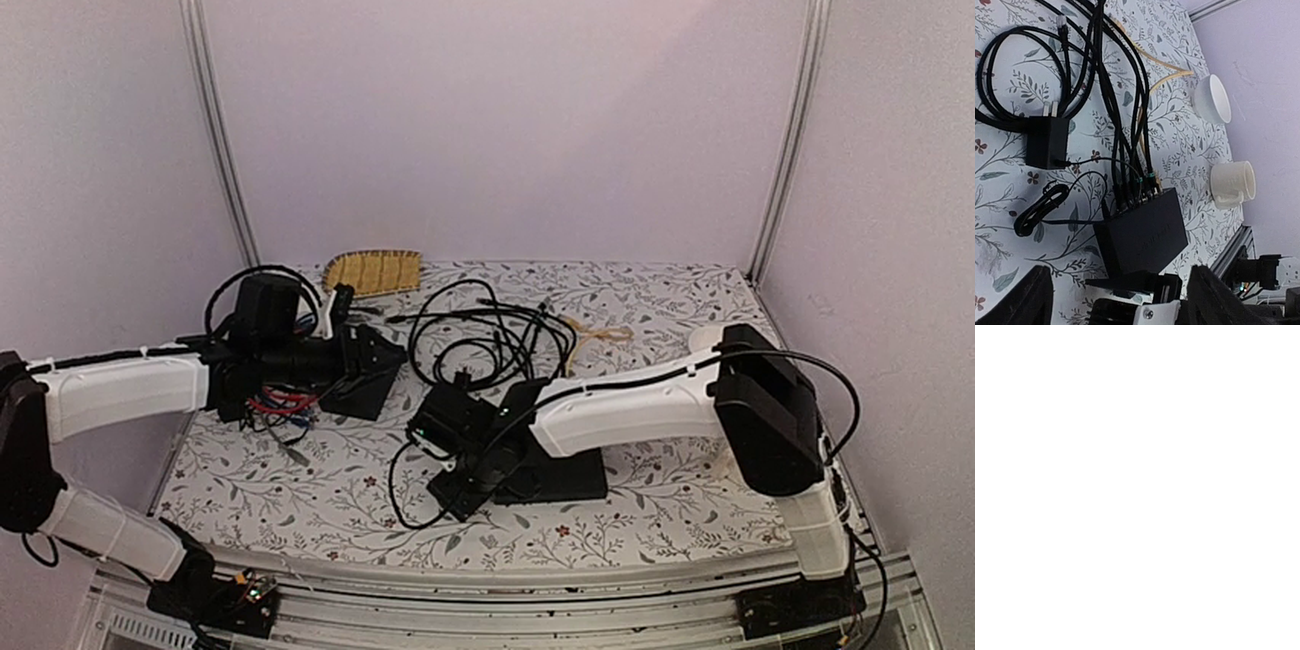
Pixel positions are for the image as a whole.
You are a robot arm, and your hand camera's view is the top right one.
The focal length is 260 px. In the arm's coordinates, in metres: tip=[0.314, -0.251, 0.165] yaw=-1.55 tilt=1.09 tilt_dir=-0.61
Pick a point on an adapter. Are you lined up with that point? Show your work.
Adapter: pixel (1047, 140)
Spot straight below the gripper: (983, 248)
Gap right in the picture ≈ 0.039 m
Gap up in the picture ≈ 0.102 m
Picture right, in the arm's axes = (cos(yaw), sin(yaw)) = (cos(-1.55), sin(-1.55)) = (0.021, -1.000)
Picture up, in the arm's axes = (-sin(yaw), cos(yaw)) = (1.000, 0.021)
Move = gap right * picture right + gap up * picture up = 0.039 * (0.021, -1.000) + 0.102 * (1.000, 0.021) = (0.103, -0.037) m
Target = tip + move = (0.314, -0.251) + (0.103, -0.037) = (0.417, -0.288) m
Distance to move = sqrt(0.103^2 + (-0.037)^2) = 0.109 m
Lined up (within 0.02 m)? 0.109 >= 0.02, so no
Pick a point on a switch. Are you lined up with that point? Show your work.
Switch: pixel (1141, 234)
Spot straight below the gripper: (983, 248)
Gap right in the picture ≈ 0.186 m
Gap up in the picture ≈ 0.021 m
Picture right, in the arm's axes = (cos(yaw), sin(yaw)) = (cos(-1.55), sin(-1.55)) = (0.021, -1.000)
Picture up, in the arm's axes = (-sin(yaw), cos(yaw)) = (1.000, 0.021)
Move = gap right * picture right + gap up * picture up = 0.186 * (0.021, -1.000) + 0.021 * (1.000, 0.021) = (0.025, -0.186) m
Target = tip + move = (0.314, -0.251) + (0.025, -0.186) = (0.339, -0.437) m
Distance to move = sqrt(0.025^2 + (-0.186)^2) = 0.188 m
Lined up (within 0.02 m)? 0.188 >= 0.02, so no
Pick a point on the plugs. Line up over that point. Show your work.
Plugs: pixel (1136, 190)
Spot straight below the gripper: (983, 248)
Gap right in the picture ≈ 0.191 m
Gap up in the picture ≈ 0.080 m
Picture right, in the arm's axes = (cos(yaw), sin(yaw)) = (cos(-1.55), sin(-1.55)) = (0.021, -1.000)
Picture up, in the arm's axes = (-sin(yaw), cos(yaw)) = (1.000, 0.021)
Move = gap right * picture right + gap up * picture up = 0.191 * (0.021, -1.000) + 0.080 * (1.000, 0.021) = (0.084, -0.189) m
Target = tip + move = (0.314, -0.251) + (0.084, -0.189) = (0.398, -0.440) m
Distance to move = sqrt(0.084^2 + (-0.189)^2) = 0.207 m
Lined up before moving (within 0.02 m)? 0.207 >= 0.02, so no
